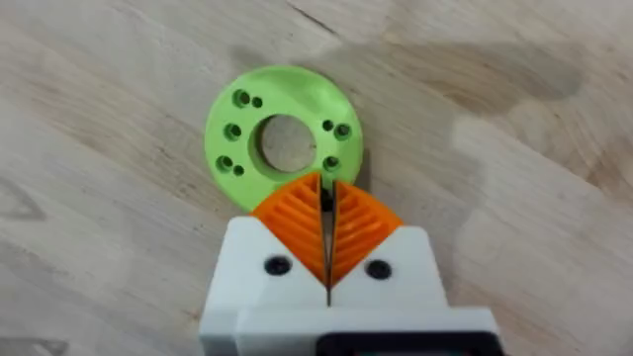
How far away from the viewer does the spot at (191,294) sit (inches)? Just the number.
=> 9.8
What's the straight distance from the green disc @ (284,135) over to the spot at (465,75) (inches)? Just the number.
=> 4.4
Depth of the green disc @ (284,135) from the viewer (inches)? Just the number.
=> 8.7
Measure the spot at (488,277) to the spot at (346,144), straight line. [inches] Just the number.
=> 5.0
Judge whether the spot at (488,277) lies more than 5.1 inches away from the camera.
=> yes
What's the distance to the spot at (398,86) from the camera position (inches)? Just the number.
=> 8.5
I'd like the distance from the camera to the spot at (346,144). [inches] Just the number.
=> 8.1
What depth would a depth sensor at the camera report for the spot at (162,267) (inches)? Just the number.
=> 9.7
